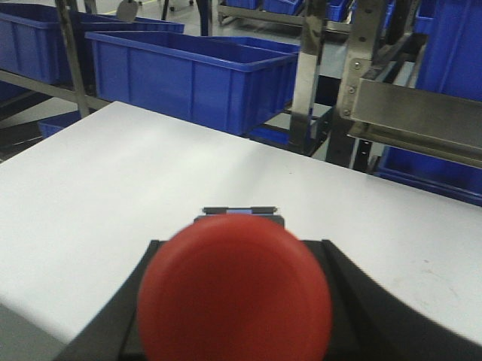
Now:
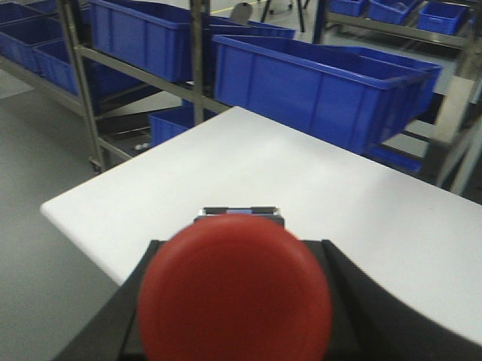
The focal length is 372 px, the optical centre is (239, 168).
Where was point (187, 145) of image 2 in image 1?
[60, 144]
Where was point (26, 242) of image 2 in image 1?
out of view
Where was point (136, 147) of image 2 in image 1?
hidden
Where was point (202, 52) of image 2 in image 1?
[76, 50]
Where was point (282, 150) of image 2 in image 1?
[160, 139]
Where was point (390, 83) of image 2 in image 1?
[252, 66]
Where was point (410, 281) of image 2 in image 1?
hidden
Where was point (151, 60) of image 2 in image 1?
[25, 63]
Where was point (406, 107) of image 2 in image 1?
[279, 88]
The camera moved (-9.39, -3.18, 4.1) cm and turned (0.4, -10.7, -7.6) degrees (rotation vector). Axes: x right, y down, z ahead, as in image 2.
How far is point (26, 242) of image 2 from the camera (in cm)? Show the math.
Same point in image 1: out of view, so can't triangulate
Estimated depth ≈ 150.7 cm
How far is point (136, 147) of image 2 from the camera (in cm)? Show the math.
Same point in image 1: hidden, so can't triangulate
Estimated depth ≈ 162.0 cm
